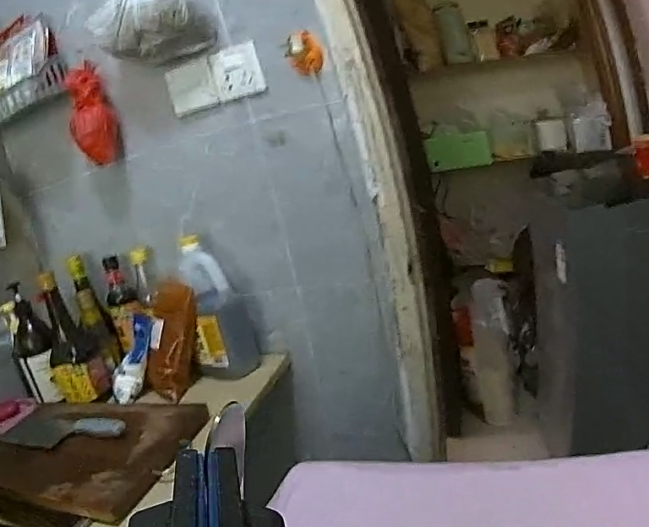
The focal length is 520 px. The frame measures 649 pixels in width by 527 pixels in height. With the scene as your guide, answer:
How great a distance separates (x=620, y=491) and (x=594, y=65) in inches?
70.32

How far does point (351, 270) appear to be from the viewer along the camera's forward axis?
87.2 cm

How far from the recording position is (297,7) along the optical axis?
761 millimetres

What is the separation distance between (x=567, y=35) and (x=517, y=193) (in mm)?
681

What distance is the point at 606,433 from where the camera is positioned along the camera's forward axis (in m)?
1.172

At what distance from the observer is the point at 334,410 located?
3.118ft

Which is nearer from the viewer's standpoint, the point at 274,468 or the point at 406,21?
the point at 274,468

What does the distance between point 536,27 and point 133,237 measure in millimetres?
1732

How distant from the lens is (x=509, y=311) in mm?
1764

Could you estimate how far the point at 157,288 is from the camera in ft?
3.165

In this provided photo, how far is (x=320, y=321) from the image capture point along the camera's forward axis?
2.983 feet

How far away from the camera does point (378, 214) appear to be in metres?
0.840

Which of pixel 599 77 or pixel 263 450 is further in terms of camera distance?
pixel 599 77

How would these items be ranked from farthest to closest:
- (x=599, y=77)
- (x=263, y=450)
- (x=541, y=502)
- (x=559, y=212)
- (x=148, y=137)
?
(x=599, y=77)
(x=559, y=212)
(x=263, y=450)
(x=148, y=137)
(x=541, y=502)

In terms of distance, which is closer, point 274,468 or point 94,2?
point 94,2

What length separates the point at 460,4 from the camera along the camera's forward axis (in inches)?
73.59

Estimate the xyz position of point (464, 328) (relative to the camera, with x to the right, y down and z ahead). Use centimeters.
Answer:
(48.7, 20.9, 173.9)

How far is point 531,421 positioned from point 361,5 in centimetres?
152.1

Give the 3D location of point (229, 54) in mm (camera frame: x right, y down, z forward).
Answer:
(-139, -347, 800)

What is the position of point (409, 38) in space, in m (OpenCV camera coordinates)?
(0.367, -0.868, 1.877)

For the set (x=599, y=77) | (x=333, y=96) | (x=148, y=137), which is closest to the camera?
(x=333, y=96)

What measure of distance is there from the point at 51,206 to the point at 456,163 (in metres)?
1.410

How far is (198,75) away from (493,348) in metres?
1.348
